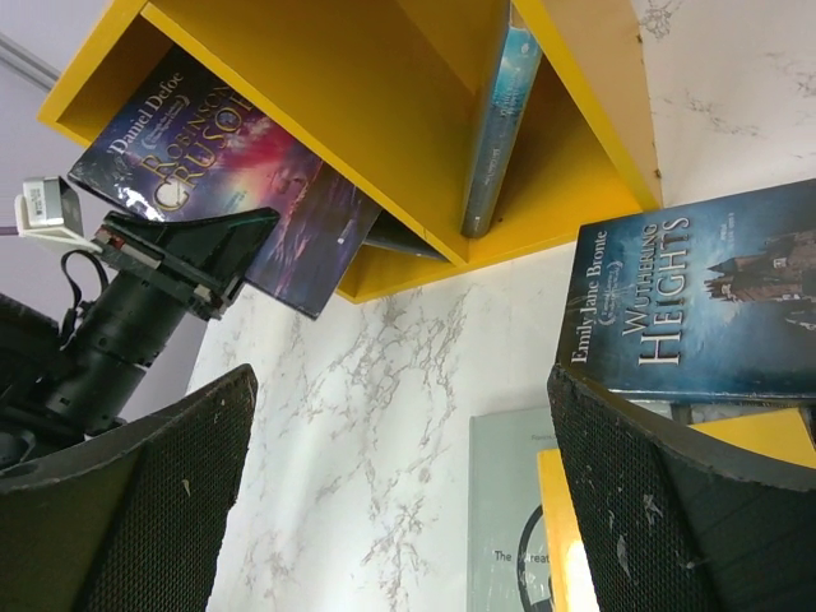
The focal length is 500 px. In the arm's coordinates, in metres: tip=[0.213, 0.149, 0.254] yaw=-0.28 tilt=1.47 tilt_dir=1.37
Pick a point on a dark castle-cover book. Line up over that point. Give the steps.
Dark castle-cover book: at (690, 298)
Going straight down, the gripper lands at: (658, 504)
Error right in the image ≈ 0.061 m
Error up in the image ≈ 0.110 m
Image right, in the arm's axes = (cos(yaw), sin(yaw)) = (cos(-0.28), sin(-0.28)) = (0.961, -0.276)
Image up, in the arm's axes = (-sin(yaw), cos(yaw)) = (0.276, 0.961)
Move = error right × image right + error up × image up = 0.061 × (0.961, -0.276) + 0.110 × (0.276, 0.961) = (0.089, 0.089) m
New position = tip + move = (0.213, 0.149) + (0.089, 0.089) = (0.302, 0.238) m
Length of the move = √(0.089² + 0.089²) = 0.126 m
Lined up already (within 0.02 m)? 0.126 ≥ 0.02, so no
